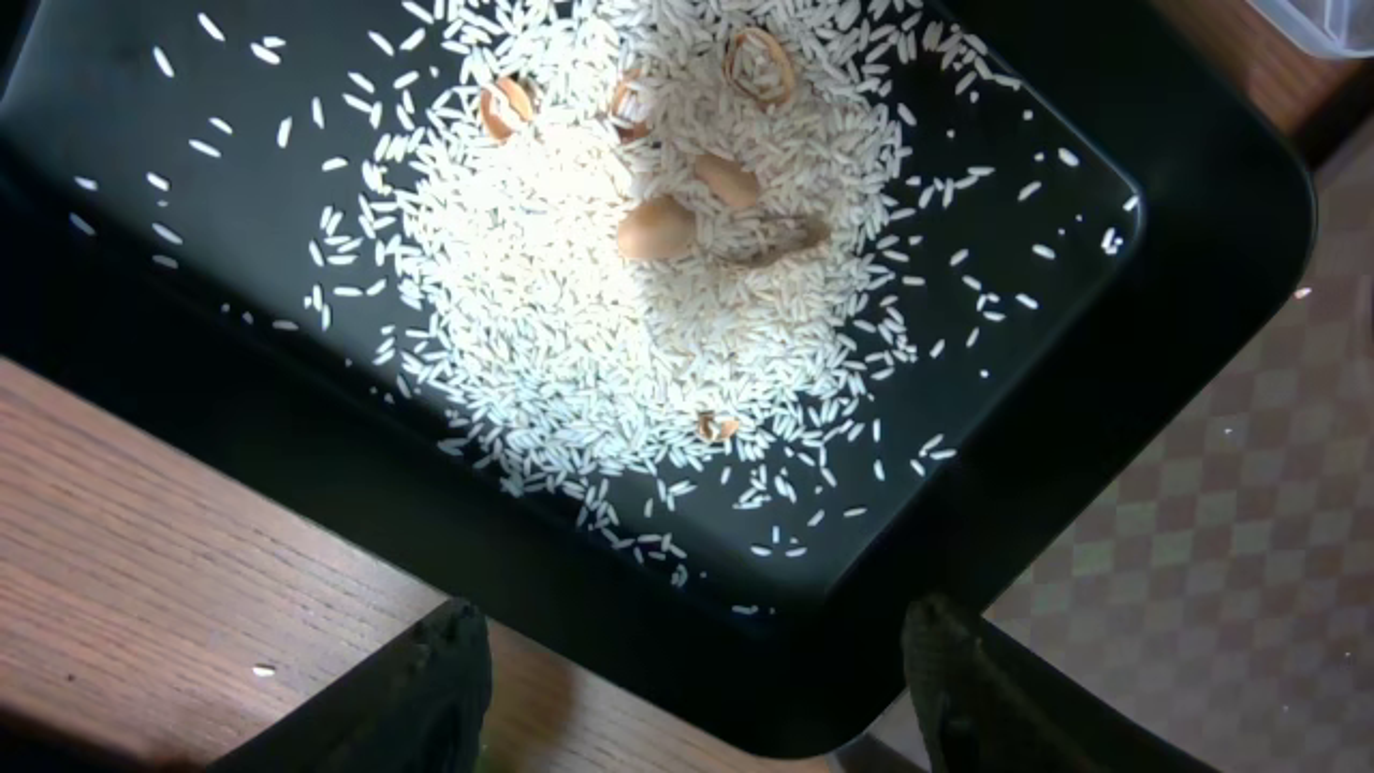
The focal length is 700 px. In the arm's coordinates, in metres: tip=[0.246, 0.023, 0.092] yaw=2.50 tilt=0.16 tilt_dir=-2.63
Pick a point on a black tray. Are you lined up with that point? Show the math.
Black tray: pixel (245, 394)
Spot straight below the gripper: (665, 400)
Gap right in the image ≈ -0.103 m
Gap up in the image ≈ 0.007 m
Image right, in the arm's axes = (cos(yaw), sin(yaw)) = (cos(2.50), sin(2.50)) = (-0.801, 0.598)
Image up, in the arm's axes = (-sin(yaw), cos(yaw)) = (-0.598, -0.801)
Move = gap right × image right + gap up × image up = -0.103 × (-0.801, 0.598) + 0.007 × (-0.598, -0.801) = (0.078, -0.067) m
New position = tip + move = (0.246, 0.023) + (0.078, -0.067) = (0.324, -0.044) m
Distance to move = √(0.078² + (-0.067)²) = 0.103 m
Lined up (within 0.02 m)? 0.103 ≥ 0.02, so no
